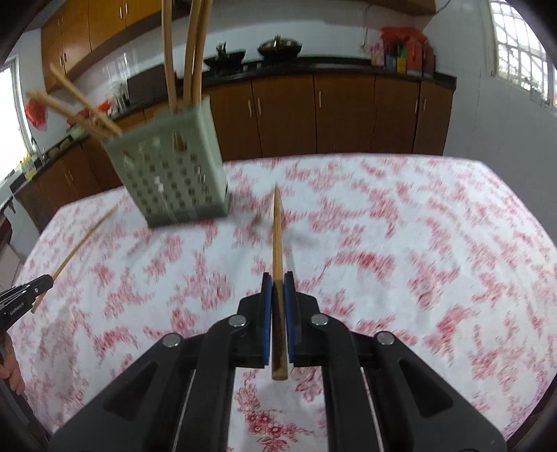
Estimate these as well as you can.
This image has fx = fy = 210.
Point (254,69) lies at roughly 1105 mm from the camera.
Point (294,331) lies at roughly 76 mm from the camera.
Point (134,74) lies at roughly 1259 mm from the camera.
